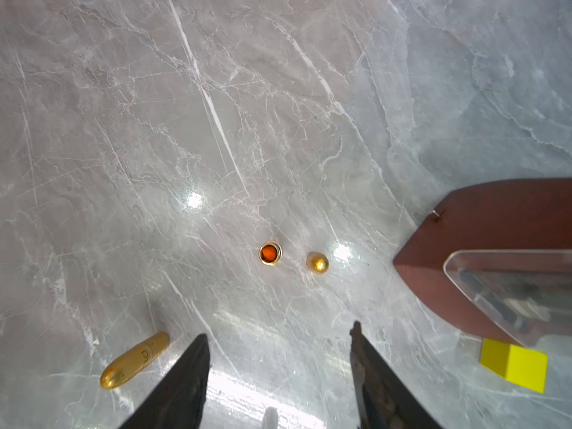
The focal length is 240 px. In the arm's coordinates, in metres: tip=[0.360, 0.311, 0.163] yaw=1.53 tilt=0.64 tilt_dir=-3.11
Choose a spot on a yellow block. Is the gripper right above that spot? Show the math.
Yellow block: pixel (512, 365)
Spot straight below the gripper: (289, 291)
Error right in the image: about 0.183 m
Error up in the image: about -0.049 m
Image right, in the arm's axes = (cos(yaw), sin(yaw)) = (cos(1.53), sin(1.53)) = (0.041, 0.999)
Image up, in the arm's axes = (-sin(yaw), cos(yaw)) = (-0.999, 0.041)
Move = error right * image right + error up * image up = 0.183 * (0.041, 0.999) + (-0.049) * (-0.999, 0.041) = (0.056, 0.181) m
Goal = tip + move = (0.360, 0.311) + (0.056, 0.181) = (0.416, 0.492) m
Distance to move = sqrt(0.056^2 + 0.181^2) = 0.189 m
Lined up (within 0.02 m)? 0.189 >= 0.02, so no
